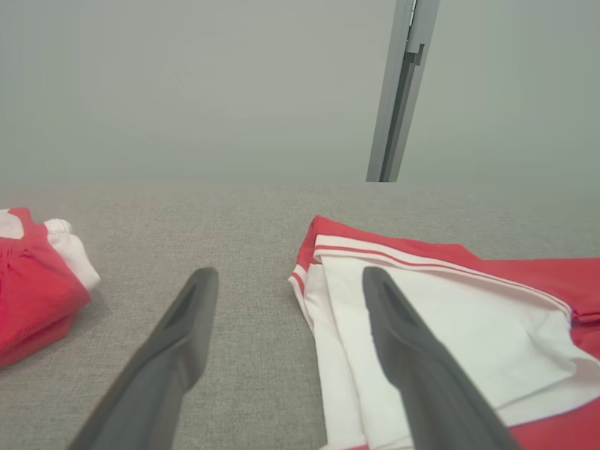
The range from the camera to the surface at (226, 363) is 19 cm.
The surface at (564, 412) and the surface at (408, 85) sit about 62 cm from each other.
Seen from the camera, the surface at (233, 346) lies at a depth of 20 cm.
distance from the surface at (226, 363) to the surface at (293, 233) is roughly 14 cm
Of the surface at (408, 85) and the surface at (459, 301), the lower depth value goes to the surface at (459, 301).
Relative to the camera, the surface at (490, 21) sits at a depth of 64 cm.
